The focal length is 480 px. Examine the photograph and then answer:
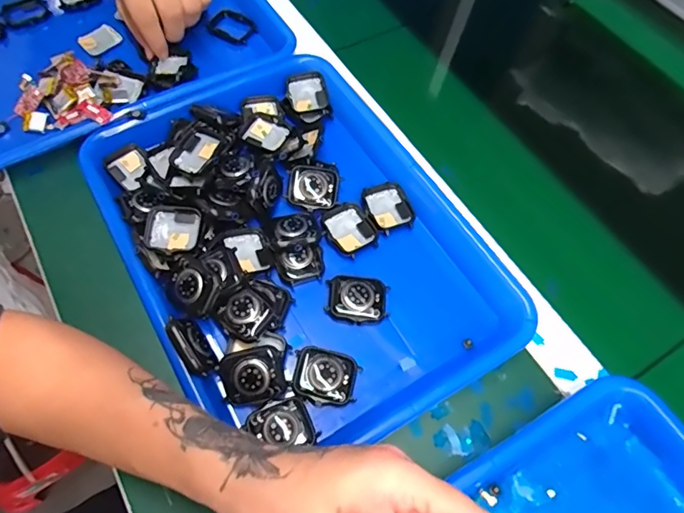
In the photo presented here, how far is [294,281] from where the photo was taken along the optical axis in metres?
0.38

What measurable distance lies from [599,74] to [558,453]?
0.60 metres

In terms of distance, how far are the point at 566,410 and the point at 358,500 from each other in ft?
0.63

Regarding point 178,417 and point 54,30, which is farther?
point 54,30

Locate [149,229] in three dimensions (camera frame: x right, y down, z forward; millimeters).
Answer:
(-150, -21, 360)

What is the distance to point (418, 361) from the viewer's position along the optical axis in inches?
14.19

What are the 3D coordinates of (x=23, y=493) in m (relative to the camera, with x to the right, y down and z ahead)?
(-0.566, 0.422, 0.801)

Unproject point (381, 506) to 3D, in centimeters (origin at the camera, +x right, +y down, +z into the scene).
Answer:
(1.6, 10.7, 20.6)

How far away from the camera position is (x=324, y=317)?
0.36m

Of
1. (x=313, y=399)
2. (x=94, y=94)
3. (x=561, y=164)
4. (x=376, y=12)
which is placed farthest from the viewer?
(x=561, y=164)

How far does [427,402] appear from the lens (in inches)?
12.84

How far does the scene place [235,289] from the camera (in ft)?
1.14

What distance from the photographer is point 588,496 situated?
33.1 cm

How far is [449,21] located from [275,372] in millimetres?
772

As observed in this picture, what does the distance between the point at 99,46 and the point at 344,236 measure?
0.32 meters

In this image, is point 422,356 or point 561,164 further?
point 561,164

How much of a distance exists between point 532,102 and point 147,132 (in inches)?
25.40

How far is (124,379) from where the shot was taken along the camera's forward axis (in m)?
0.27

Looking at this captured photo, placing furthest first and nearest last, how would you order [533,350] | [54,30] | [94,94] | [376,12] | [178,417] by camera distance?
[376,12] > [54,30] > [94,94] > [533,350] > [178,417]

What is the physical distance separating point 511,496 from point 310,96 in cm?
36.4

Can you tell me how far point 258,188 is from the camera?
377 mm

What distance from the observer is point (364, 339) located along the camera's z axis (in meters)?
0.36
